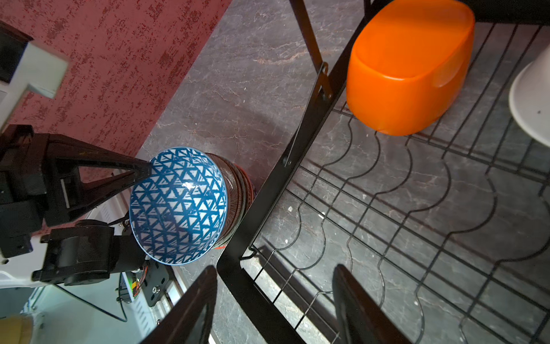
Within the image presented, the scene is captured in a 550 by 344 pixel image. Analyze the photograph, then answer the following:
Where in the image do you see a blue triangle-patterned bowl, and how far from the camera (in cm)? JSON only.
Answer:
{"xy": [178, 205], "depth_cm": 24.7}

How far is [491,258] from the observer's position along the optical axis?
17.0 centimetres

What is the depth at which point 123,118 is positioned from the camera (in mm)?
535

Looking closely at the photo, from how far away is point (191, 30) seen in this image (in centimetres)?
55.4

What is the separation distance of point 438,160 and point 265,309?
9.78 inches

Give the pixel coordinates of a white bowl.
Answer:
(529, 98)

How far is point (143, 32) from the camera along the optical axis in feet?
1.586

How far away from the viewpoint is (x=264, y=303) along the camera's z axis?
9.32 inches

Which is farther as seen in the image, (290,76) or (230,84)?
(230,84)

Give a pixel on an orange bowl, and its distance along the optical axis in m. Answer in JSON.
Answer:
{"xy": [407, 68], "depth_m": 0.168}

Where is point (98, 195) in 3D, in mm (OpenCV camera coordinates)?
(-175, 25, 195)

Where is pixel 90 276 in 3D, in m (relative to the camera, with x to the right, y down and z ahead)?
(-0.274, 0.152, 0.291)

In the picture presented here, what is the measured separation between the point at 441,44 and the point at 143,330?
57.4 centimetres

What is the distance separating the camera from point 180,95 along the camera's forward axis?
520 mm

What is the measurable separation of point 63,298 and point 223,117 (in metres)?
0.632

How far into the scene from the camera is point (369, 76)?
18.7 cm

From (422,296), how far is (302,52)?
14.81 inches

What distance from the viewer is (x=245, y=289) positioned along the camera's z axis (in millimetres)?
237

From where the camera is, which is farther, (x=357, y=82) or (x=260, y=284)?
(x=260, y=284)

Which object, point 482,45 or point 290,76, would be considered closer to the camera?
point 482,45
